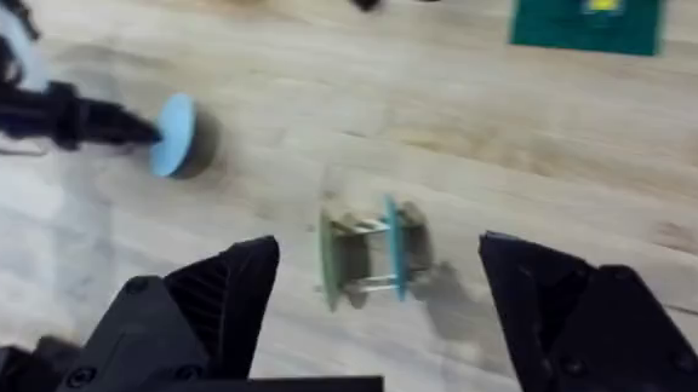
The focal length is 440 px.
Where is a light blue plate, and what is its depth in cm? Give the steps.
Location: (170, 151)
Edges: (163, 175), (184, 94)
Span in the image = sqrt((184 - 163)^2 + (175 - 94)^2) = 84 px
Physical span: about 11.1 cm
Distance = focal length * physical span / span in the image = 440 * 11.1 / 84 = 58.1 cm
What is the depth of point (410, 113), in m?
0.55
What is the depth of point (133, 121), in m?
0.58
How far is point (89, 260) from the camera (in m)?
0.62
